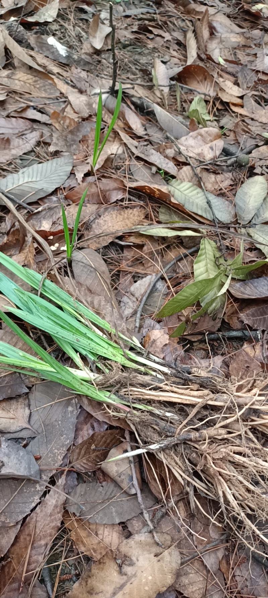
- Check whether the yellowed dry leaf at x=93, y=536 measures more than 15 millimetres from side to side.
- Yes
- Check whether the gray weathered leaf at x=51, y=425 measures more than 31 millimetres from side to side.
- Yes
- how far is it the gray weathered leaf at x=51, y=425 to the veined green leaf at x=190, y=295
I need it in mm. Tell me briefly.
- Around 238 millimetres, point to point.
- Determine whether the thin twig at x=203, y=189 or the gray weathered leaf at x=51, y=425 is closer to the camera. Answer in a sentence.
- It looks like the gray weathered leaf is nearer.
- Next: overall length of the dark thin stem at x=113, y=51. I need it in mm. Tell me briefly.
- Somewhere around 154 millimetres.
